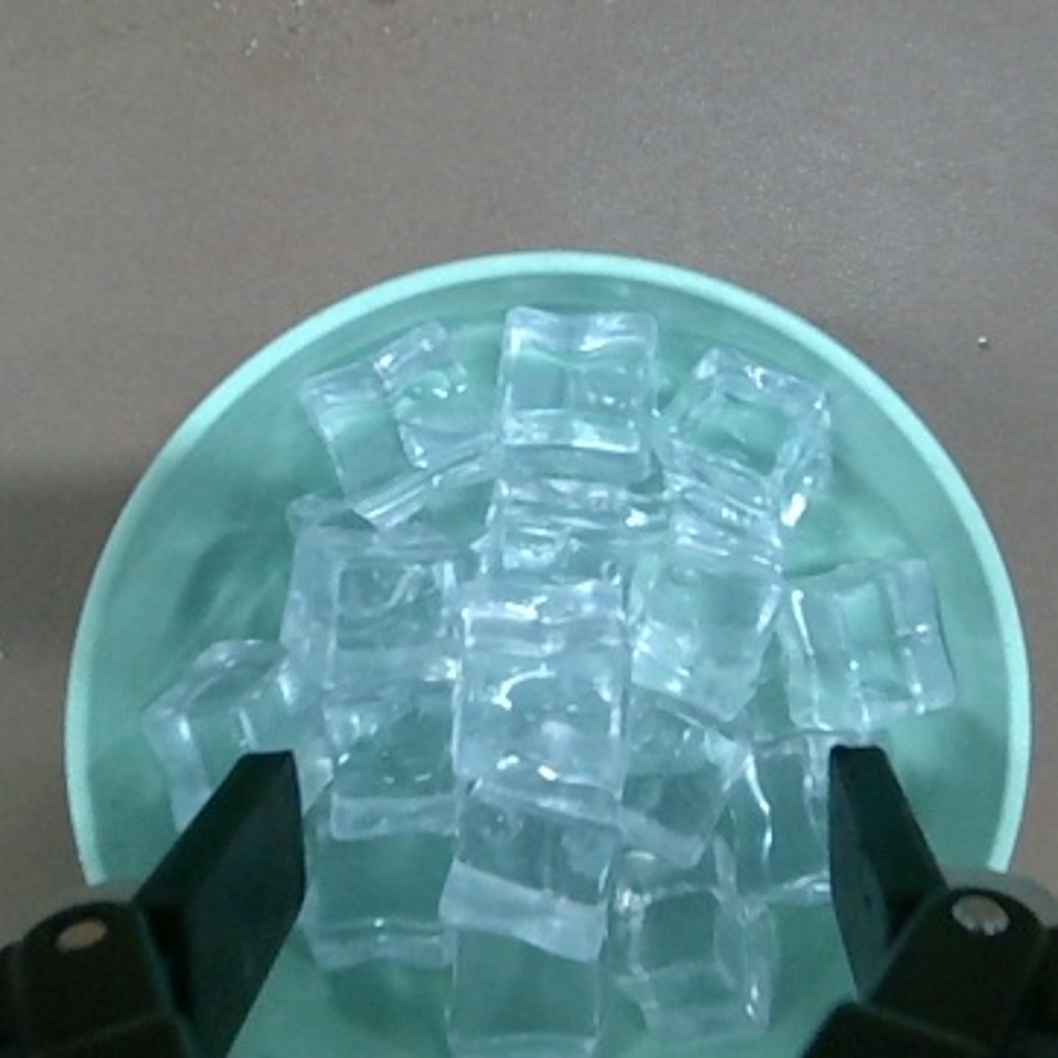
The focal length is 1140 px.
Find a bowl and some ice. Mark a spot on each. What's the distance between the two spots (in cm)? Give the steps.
Bowl: at (194, 565), depth ≈ 16.3 cm
Ice: at (860, 623), depth ≈ 17.4 cm
Offset across the image ≈ 9.9 cm
Depth offset = 17.4 - 16.3 = 1.1 cm
Distance = √(offset across the image² + depth offset²) = √(9.9² + 1.1²) = 10.0 cm
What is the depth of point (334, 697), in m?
0.167
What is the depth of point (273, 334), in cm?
20.6
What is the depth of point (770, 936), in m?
0.172
